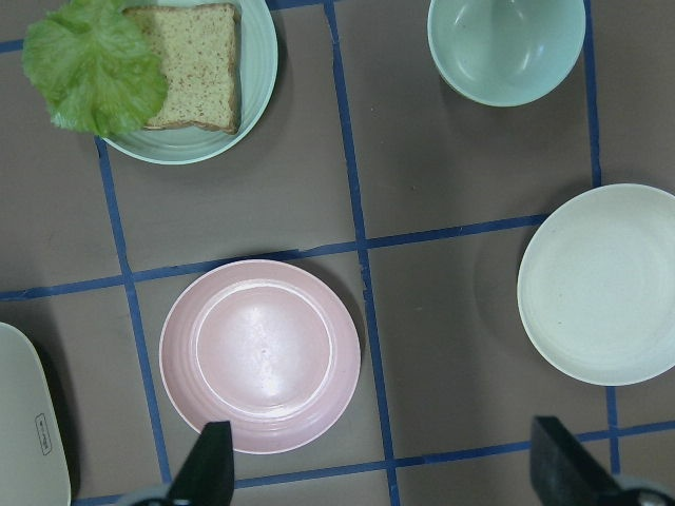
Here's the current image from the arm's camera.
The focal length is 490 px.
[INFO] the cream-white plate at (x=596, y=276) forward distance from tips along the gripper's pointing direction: 0.342 m.
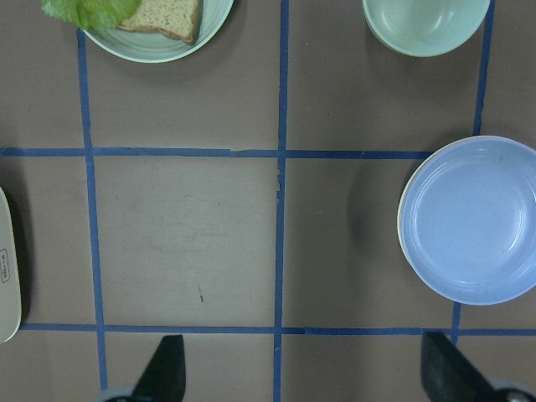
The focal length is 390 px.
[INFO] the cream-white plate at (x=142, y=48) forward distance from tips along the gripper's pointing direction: 0.323 m.
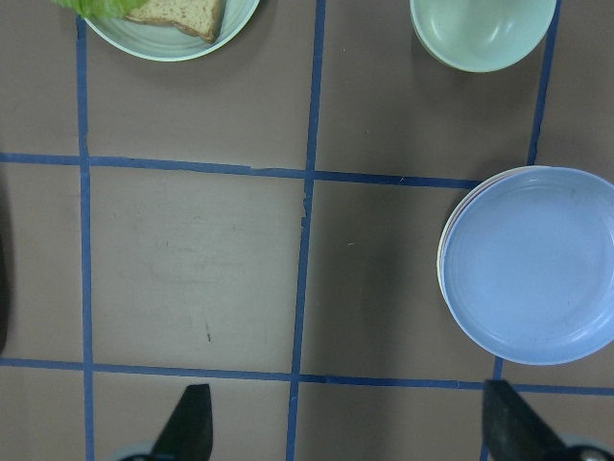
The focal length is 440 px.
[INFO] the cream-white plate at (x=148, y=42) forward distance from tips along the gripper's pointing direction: 0.315 m.
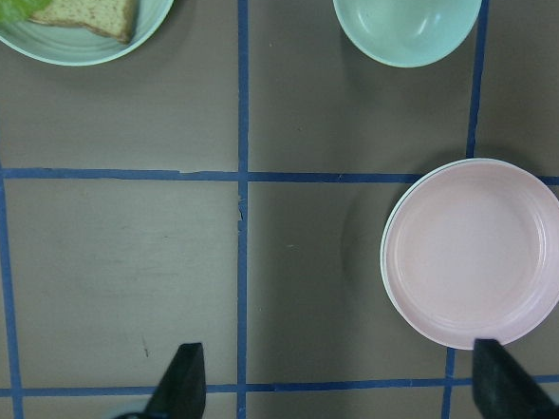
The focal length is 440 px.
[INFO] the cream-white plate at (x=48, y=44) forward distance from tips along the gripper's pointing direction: 0.273 m.
